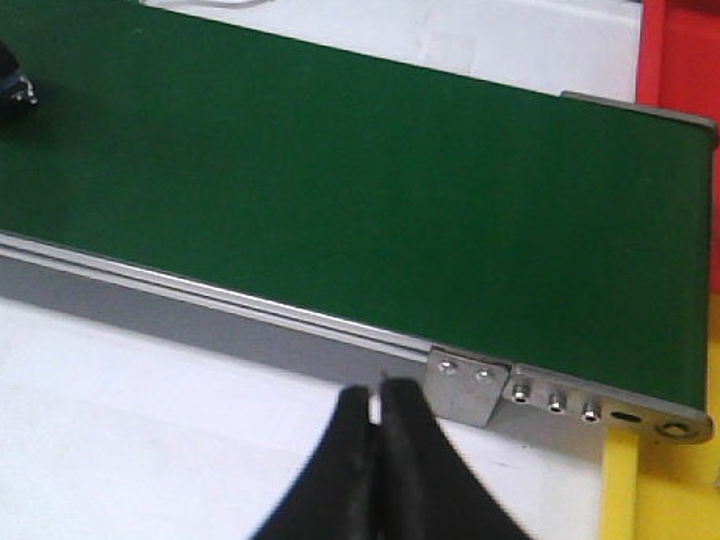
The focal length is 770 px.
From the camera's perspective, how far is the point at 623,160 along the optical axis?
0.36m

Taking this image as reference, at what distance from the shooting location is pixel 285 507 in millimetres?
81

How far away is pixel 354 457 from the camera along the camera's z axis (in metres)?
0.09

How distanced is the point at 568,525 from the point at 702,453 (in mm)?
74

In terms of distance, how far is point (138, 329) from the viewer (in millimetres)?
391

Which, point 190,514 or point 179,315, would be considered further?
point 179,315

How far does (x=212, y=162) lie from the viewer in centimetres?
35.7

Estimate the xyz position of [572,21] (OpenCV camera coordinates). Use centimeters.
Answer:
(14.1, -16.6, 50.6)

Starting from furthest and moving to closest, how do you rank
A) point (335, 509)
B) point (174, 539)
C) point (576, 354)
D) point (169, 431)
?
point (169, 431), point (174, 539), point (576, 354), point (335, 509)

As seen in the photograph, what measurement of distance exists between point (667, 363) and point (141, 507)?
0.761 feet

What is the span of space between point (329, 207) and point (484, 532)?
277 mm

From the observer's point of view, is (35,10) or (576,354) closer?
(576,354)

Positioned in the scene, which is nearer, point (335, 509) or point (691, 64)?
point (335, 509)

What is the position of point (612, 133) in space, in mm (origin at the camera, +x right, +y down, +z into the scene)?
(123, -66, 371)

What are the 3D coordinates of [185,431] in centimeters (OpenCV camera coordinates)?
(-8.1, 7.5, 36.6)

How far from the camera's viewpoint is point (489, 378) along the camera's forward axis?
317 mm

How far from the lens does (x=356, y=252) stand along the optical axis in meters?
0.34

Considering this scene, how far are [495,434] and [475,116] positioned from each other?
15.3cm

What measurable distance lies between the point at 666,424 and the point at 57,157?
0.29m

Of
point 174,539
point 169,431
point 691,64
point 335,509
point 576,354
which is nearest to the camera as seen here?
point 335,509

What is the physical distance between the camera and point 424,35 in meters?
0.50

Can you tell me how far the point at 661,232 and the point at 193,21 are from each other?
0.26 m

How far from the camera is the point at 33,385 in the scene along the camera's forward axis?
14.74 inches
